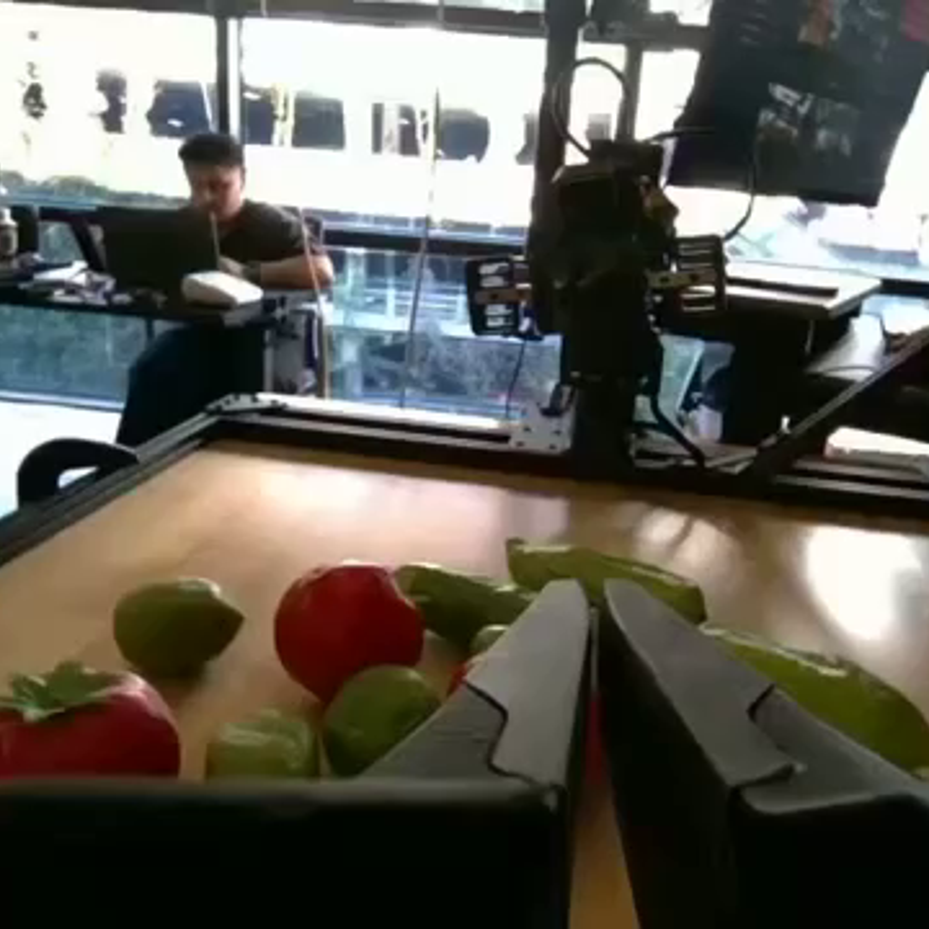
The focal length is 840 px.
Q: Were the lime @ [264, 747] dragged directly away from the gripper, would it drift right or left in this view?
A: left
Q: Would someone who claims the tomato @ [81, 721] lies left of the image centre be mistaken?
A: no
Q: On the horizontal interval spanning the centers of the tomato @ [81, 721] and the lime, which end, right or left, is the tomato @ [81, 721] at?
A: left
Q: If a conveyor moved the round green fruit @ [179, 623] sideways until it reached the gripper, would it carry the round green fruit @ [179, 623] right or left in the camera image?
A: right
